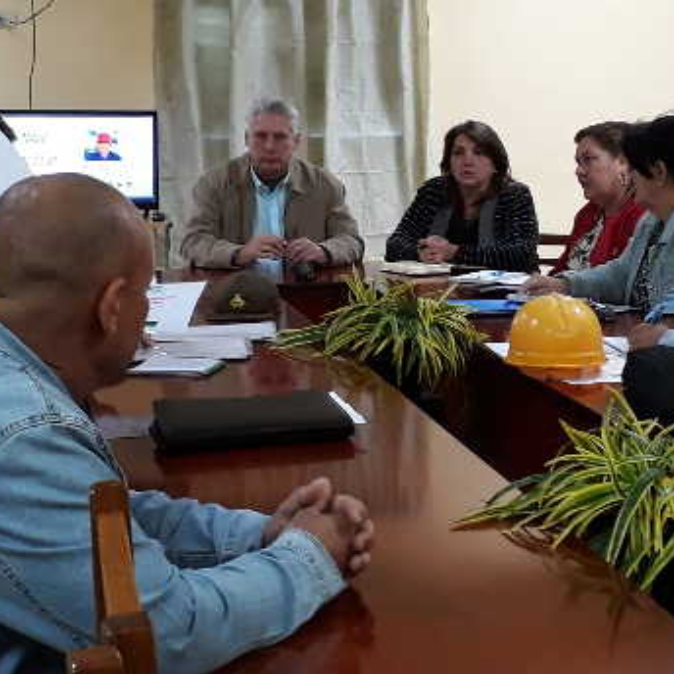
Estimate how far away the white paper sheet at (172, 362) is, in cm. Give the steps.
Edges: (135, 363), (225, 365)
Actual span ≈ 16.8 cm
Span in the image = √((225 - 135)² + (365 - 363)²) = 90 px
Focal length ≈ 1340 px
Depth = focal length × actual span / span in the image = 1340 × 16.8 / 90 = 250.1 cm
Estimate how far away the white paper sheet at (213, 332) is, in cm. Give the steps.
Edges: (150, 335), (278, 329)
Actual span ≈ 28.2 cm
Span in the image = √((278 - 150)² + (335 - 329)²) = 128 px
Depth = focal length × actual span / span in the image = 1340 × 28.2 / 128 = 295.2 cm
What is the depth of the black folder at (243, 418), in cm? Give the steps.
Edges: (149, 433), (362, 420)
Actual span ≈ 31.4 cm
Span in the image = √((362 - 149)² + (433 - 420)²) = 213 px
Depth = focal length × actual span / span in the image = 1340 × 31.4 / 213 = 197.5 cm
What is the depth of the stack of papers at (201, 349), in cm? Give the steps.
Edges: (151, 349), (252, 349)
Actual span ≈ 20.6 cm
Span in the image = 252 - 151 = 101 px
Depth = focal length × actual span / span in the image = 1340 × 20.6 / 101 = 273.3 cm
